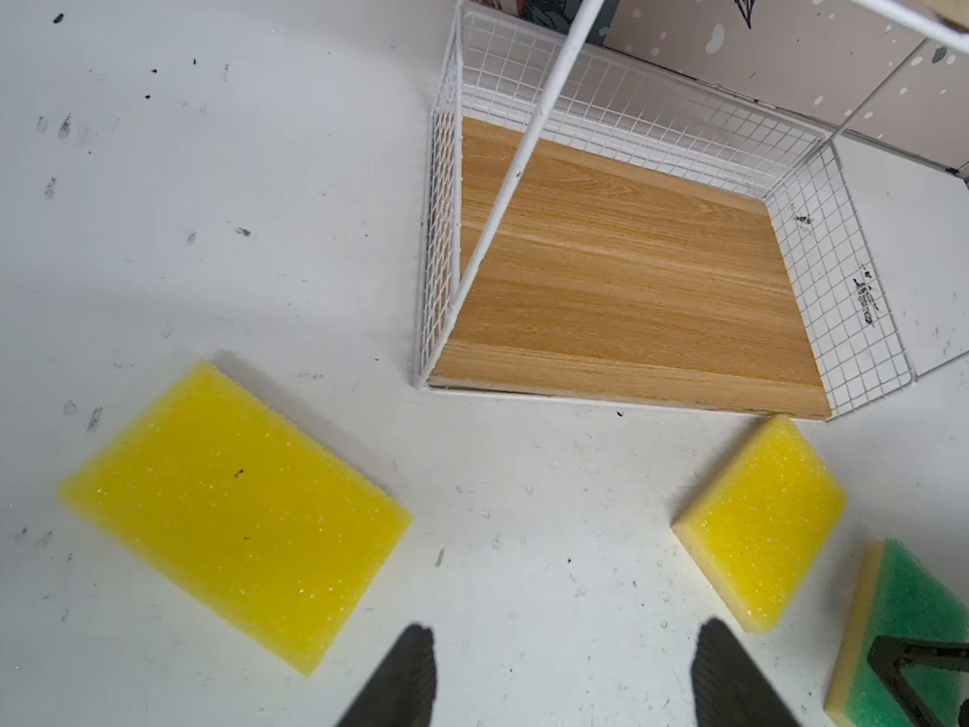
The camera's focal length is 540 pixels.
1. Suppose the picture is rotated 270 degrees clockwise. Is the bright yellow foam sponge at x=217, y=493 then in the bottom or top half?
Bottom.
2. Does the green sponge at x=902, y=602 miss out on being the less distant of it and the bright yellow foam sponge at x=217, y=493 from the lens?
Yes.
3. Pulling the green sponge at x=902, y=602 to centre it in the picture: is the leading edge its left or right side?
Left.
4. If the bright yellow foam sponge at x=217, y=493 were moved to exactly where the green sponge at x=902, y=602 is, would it look bigger in the photo?
No.
5. Sliding the camera sideways to get the green sponge at x=902, y=602 out of the shot quickest, which way should it move, right or left?
Left.
